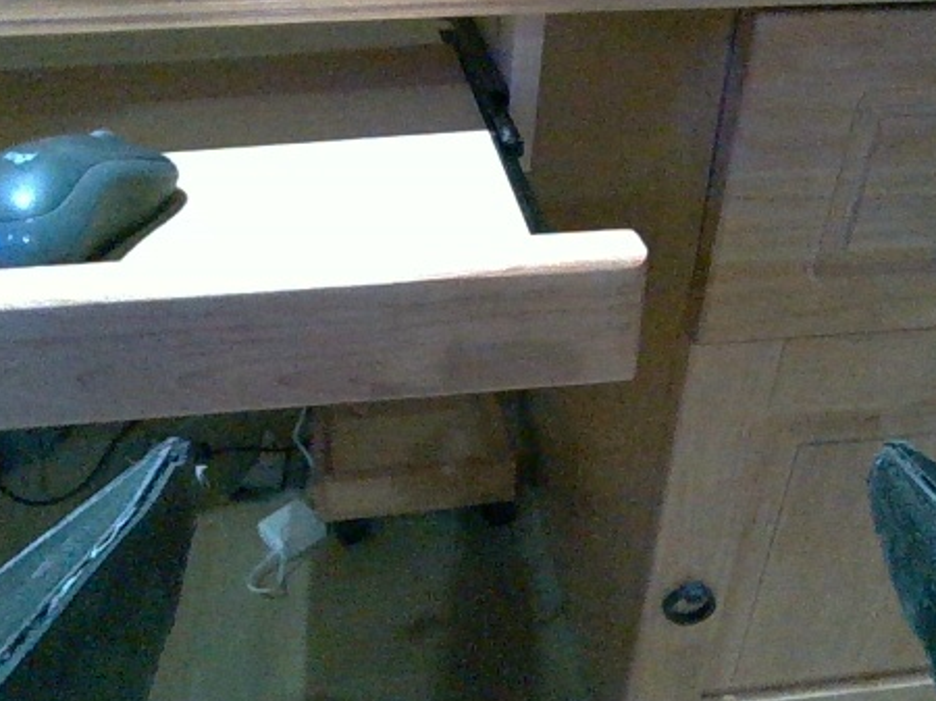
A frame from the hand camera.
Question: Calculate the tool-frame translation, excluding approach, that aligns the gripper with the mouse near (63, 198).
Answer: 5.6 inches left / 1.7 inches down

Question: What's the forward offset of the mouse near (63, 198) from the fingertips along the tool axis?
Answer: ~7.1 inches

